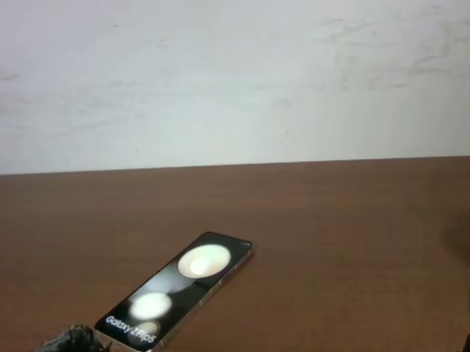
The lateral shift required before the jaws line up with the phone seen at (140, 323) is 126 mm left.
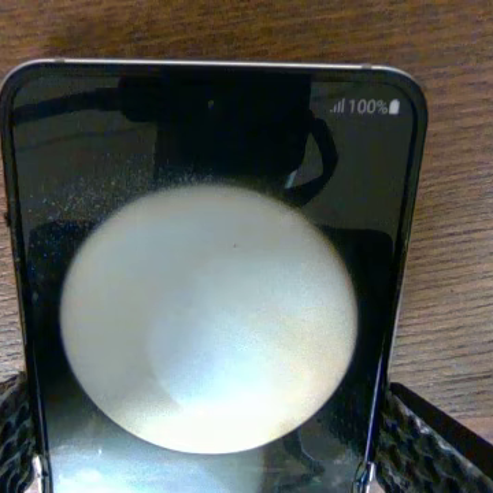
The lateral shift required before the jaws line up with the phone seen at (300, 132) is 16 mm right.
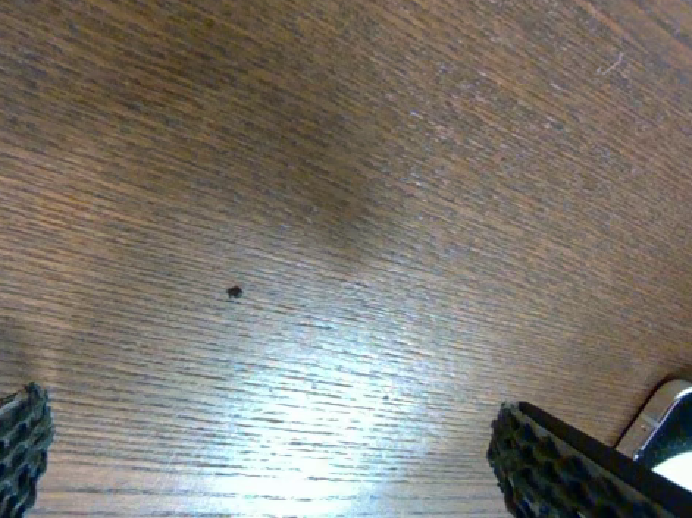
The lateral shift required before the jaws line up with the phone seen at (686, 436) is 145 mm right.
